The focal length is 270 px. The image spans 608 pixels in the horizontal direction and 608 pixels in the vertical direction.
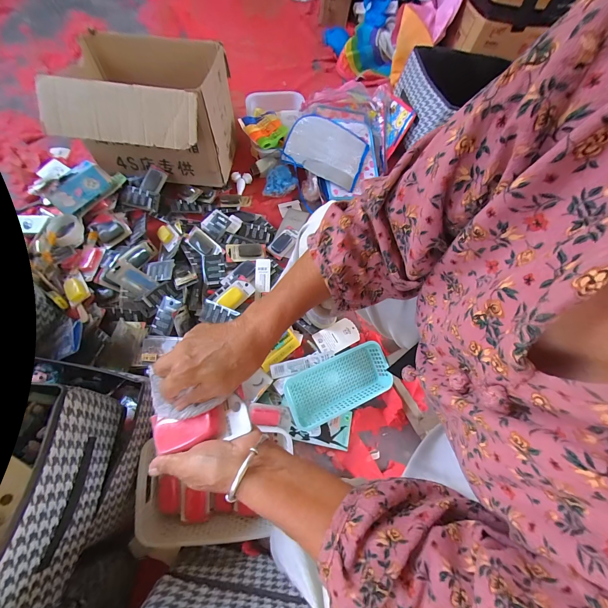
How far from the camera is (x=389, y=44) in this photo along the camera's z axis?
118.2 centimetres

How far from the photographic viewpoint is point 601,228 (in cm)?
12.6

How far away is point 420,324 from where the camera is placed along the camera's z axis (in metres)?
0.302

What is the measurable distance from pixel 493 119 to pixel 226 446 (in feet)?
1.071

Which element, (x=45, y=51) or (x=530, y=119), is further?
(x=45, y=51)

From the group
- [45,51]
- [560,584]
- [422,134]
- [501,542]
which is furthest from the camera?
[45,51]

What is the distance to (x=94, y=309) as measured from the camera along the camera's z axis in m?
0.674

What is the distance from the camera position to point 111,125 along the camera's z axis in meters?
0.642

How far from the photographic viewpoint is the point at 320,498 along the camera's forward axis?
23.6cm

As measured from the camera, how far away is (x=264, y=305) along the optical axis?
27.3 cm

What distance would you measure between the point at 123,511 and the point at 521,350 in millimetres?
715

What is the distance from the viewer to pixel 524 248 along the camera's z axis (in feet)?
0.582

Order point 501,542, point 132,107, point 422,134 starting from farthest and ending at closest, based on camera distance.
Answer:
point 422,134
point 132,107
point 501,542

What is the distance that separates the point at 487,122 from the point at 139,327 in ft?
2.473

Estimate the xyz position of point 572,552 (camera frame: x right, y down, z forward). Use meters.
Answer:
(0.138, 0.128, 0.141)

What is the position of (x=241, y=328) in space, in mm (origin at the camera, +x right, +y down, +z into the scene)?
(-61, 24, 265)

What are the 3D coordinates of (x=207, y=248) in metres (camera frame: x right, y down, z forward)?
(-0.268, -0.155, 0.763)

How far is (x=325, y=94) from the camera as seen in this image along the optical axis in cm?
101.8

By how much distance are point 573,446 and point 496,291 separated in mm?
90

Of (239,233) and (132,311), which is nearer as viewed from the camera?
(132,311)

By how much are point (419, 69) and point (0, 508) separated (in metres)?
1.389

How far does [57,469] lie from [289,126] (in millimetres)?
1066

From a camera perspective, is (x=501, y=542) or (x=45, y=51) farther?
(x=45, y=51)
